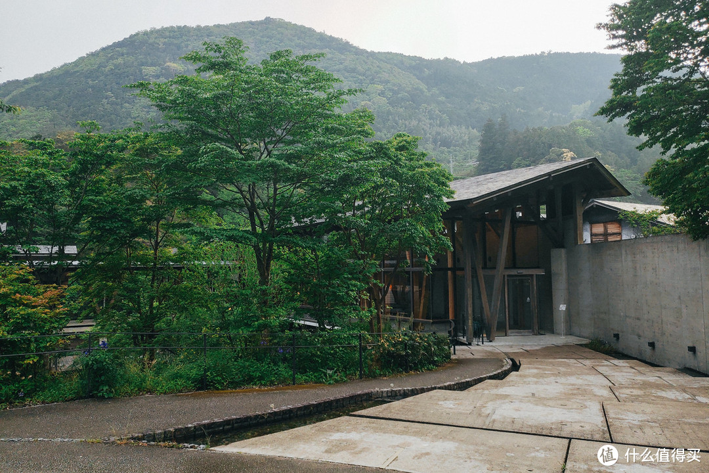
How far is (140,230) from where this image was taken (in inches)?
454

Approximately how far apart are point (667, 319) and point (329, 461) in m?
11.9

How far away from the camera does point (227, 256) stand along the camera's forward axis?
520 inches

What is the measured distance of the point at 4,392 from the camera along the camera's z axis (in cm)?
719

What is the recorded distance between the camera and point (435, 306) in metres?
19.1

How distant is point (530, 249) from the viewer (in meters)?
19.8

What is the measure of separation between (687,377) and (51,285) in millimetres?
14033

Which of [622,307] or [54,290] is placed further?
[622,307]

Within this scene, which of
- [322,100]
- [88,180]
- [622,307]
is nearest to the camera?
[322,100]

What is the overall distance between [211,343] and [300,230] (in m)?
4.64

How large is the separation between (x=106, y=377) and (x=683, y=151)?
12684mm

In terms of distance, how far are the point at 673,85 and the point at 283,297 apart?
10.6 metres

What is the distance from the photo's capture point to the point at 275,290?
38.7ft

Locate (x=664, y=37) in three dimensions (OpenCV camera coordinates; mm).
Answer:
(6974, -4480, 10445)

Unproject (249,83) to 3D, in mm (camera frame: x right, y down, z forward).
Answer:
(-2212, -3238, 9812)

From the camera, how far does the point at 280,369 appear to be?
9.25m

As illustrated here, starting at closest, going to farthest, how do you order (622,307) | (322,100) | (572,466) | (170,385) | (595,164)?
(572,466), (170,385), (322,100), (622,307), (595,164)

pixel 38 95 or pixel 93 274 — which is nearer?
pixel 93 274

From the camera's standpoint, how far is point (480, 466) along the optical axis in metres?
4.75

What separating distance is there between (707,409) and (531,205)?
43.1 ft

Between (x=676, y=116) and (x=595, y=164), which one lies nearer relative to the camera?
(x=676, y=116)

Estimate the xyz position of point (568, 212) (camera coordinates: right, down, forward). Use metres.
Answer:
(8.73, -0.98, 18.98)

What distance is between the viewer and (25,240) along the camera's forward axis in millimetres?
12297
